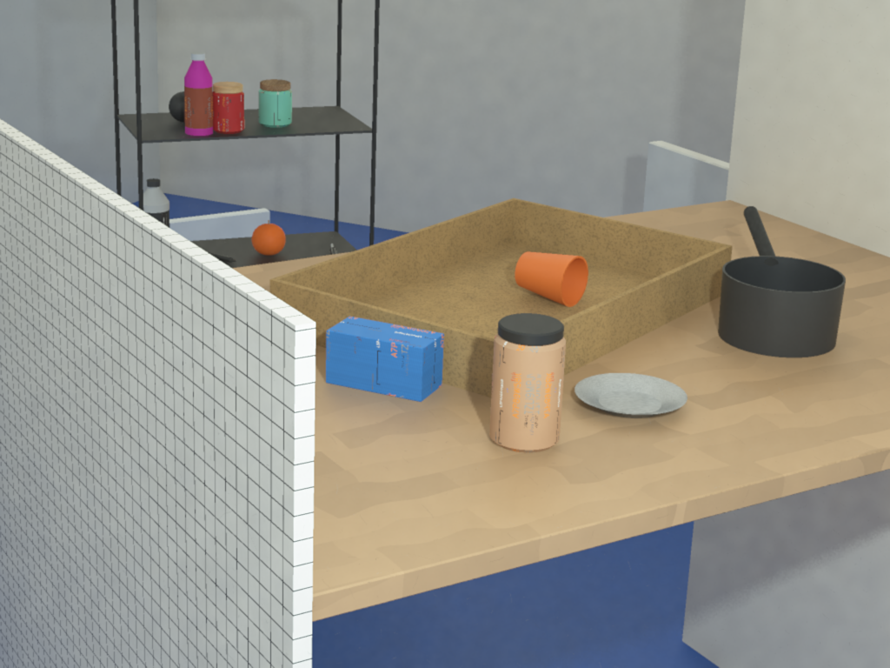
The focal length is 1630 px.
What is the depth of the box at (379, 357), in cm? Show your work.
Real span ≈ 14.8 cm
Edge pixels: (326, 348), (442, 369)
Apparent span = sqrt((442 - 326)^2 + (369 - 348)^2) = 118 px
Depth = focal length * real span / apparent span = 1630 * 14.8 / 118 = 204.4 cm
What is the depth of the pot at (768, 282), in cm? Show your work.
Real span ≈ 16.6 cm
Edge pixels: (722, 275), (843, 294)
Apparent span = sqrt((843 - 722)^2 + (294 - 275)^2) = 122 px
Depth = focal length * real span / apparent span = 1630 * 16.6 / 122 = 221.8 cm
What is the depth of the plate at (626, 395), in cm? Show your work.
Real span ≈ 13.8 cm
Edge pixels: (577, 395), (686, 395)
Apparent span = 686 - 577 = 109 px
Depth = focal length * real span / apparent span = 1630 * 13.8 / 109 = 206.4 cm
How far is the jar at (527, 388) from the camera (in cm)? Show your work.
Real span ≈ 16.1 cm
Edge pixels: (524, 452), (531, 313)
Apparent span = sqrt((531 - 524)^2 + (452 - 313)^2) = 139 px
Depth = focal length * real span / apparent span = 1630 * 16.1 / 139 = 188.8 cm
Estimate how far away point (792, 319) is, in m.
2.208
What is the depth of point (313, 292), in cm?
218.3
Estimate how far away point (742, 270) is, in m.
2.344
